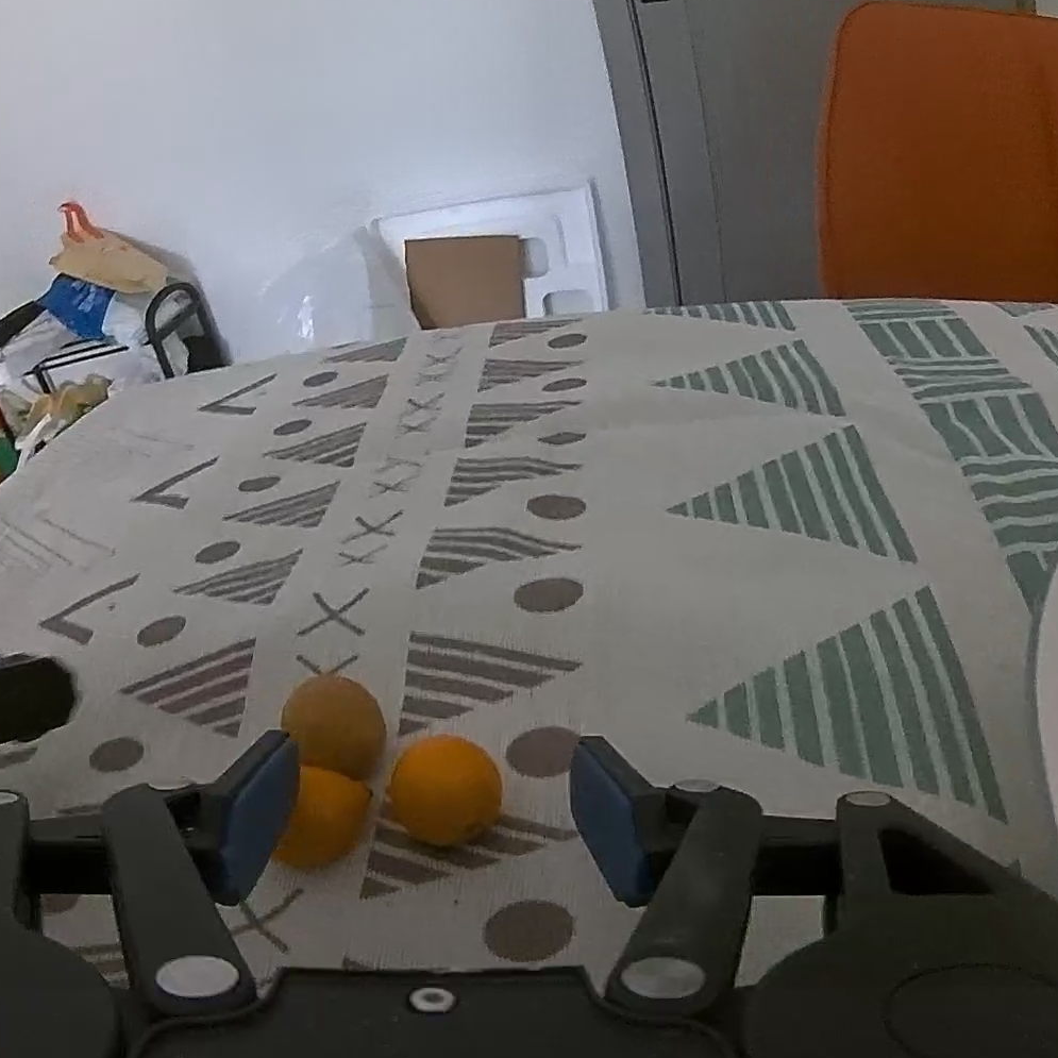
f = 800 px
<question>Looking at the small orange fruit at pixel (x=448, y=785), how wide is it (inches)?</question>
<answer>About 1.0 in.</answer>
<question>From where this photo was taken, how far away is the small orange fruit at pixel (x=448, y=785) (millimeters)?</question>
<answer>About 166 mm.</answer>
